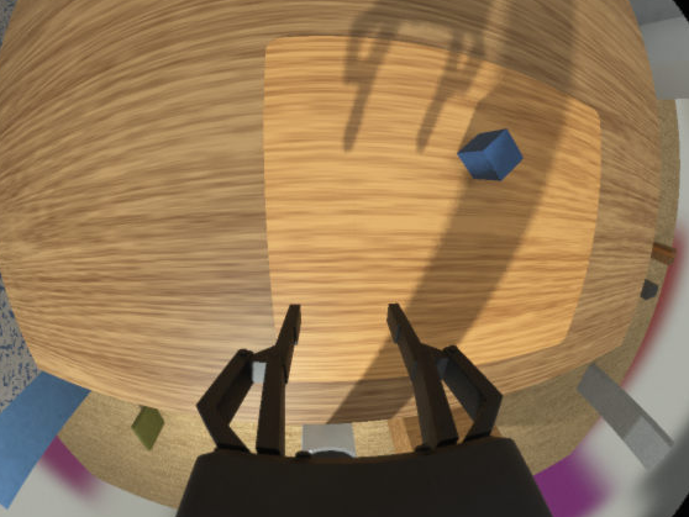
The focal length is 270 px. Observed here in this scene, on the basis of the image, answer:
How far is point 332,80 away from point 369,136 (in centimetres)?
6.4

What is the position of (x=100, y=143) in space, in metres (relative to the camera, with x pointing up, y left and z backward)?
(0.133, 0.276, -0.194)

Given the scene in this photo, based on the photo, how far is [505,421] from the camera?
1.868 meters

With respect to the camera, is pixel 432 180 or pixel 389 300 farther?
pixel 389 300

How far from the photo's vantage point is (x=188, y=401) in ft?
1.012

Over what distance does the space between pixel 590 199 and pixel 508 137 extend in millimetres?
232

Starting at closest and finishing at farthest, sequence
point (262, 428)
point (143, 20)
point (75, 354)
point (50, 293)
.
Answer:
1. point (262, 428)
2. point (143, 20)
3. point (50, 293)
4. point (75, 354)

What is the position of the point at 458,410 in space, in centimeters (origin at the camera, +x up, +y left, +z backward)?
(-87.8, -67.6, -129.2)

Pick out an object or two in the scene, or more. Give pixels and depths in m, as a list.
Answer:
- block (490, 156): 0.195 m

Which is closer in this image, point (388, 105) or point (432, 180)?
point (388, 105)

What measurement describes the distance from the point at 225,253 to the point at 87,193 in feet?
0.678

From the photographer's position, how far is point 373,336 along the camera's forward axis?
29.2 cm

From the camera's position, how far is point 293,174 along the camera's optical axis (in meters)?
0.232

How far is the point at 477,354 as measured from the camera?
0.320 metres

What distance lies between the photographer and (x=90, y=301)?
24.8 centimetres

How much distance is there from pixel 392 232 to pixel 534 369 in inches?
14.62

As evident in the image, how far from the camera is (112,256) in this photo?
0.235 meters

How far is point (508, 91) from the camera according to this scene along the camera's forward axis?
8.69 inches
